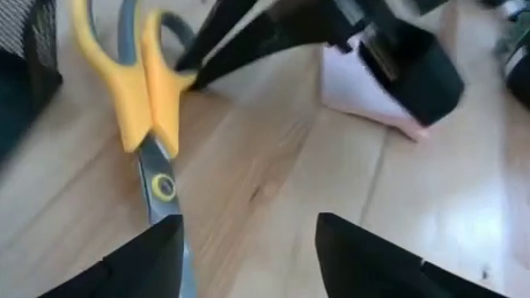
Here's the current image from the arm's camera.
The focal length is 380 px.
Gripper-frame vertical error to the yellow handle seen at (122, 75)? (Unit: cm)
up 3.8 cm
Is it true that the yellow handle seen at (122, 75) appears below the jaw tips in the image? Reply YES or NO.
NO
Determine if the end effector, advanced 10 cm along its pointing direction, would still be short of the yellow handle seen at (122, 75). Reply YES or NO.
NO
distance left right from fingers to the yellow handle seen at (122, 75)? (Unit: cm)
left 5.0 cm
